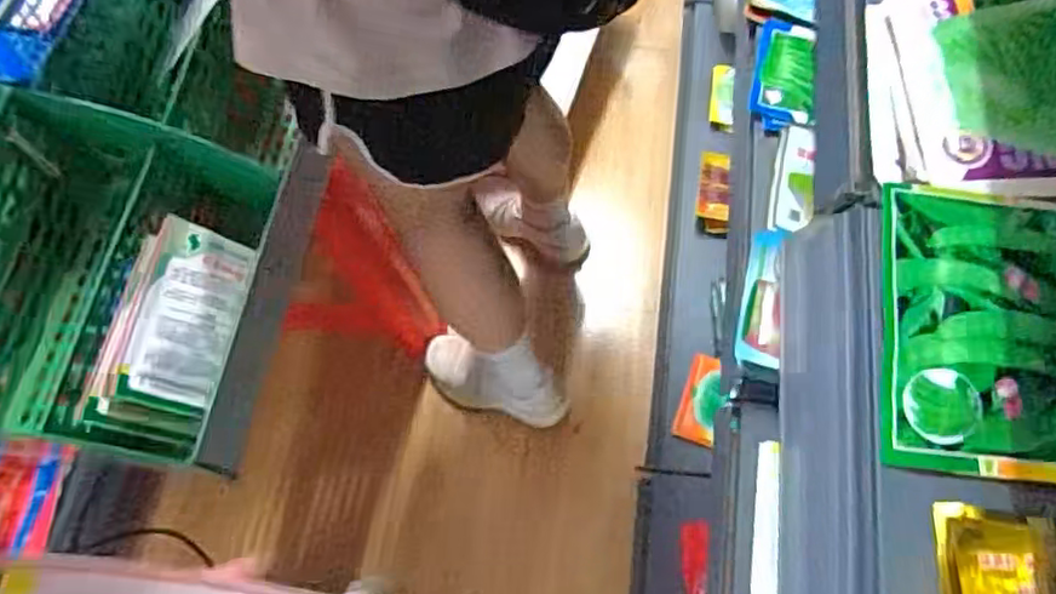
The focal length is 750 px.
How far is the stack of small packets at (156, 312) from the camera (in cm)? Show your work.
Edge pixels: (201, 225), (124, 428)
True span ≈ 21.4 cm
Span in the image = √((201 − 124)² + (428 − 225)²) = 217 px
Depth = focal length × true span ÷ span in the image = 750 × 21.4 ÷ 217 = 74.0 cm
